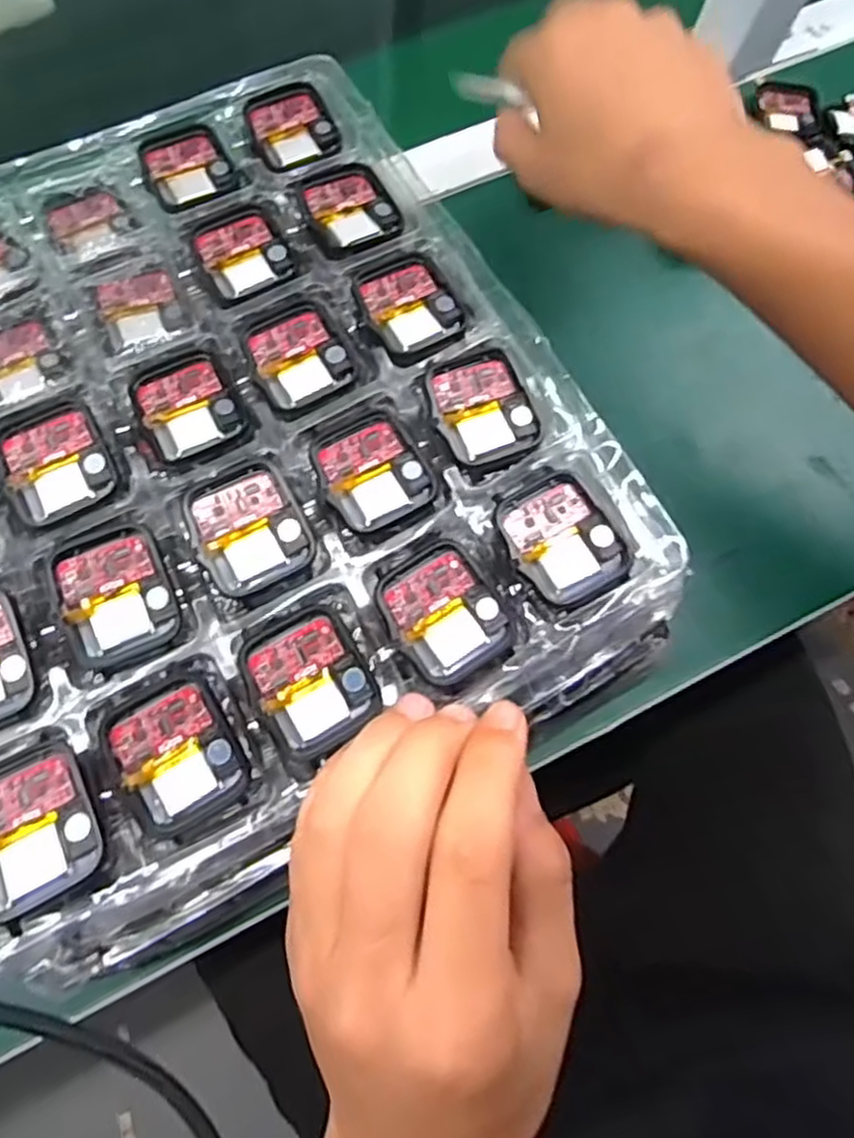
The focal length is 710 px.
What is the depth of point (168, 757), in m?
0.22
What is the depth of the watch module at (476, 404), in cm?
26.6
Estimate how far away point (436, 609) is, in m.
0.24
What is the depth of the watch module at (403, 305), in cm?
28.6
